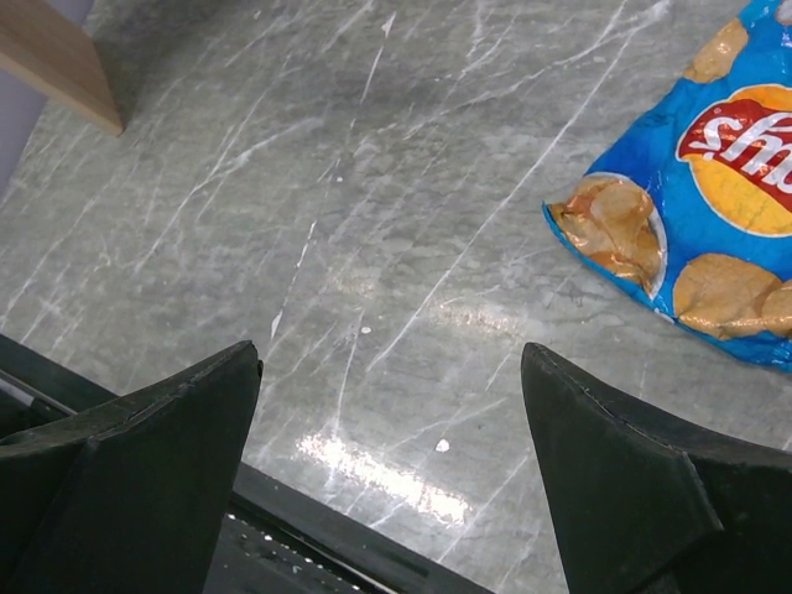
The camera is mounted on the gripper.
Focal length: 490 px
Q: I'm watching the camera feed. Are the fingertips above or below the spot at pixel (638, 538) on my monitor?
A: above
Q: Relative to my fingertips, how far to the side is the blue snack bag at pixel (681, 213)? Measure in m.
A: 0.172 m to the right
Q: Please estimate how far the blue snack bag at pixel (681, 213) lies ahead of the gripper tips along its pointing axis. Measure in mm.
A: roughly 147 mm
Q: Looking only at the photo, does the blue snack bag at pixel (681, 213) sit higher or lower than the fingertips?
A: higher
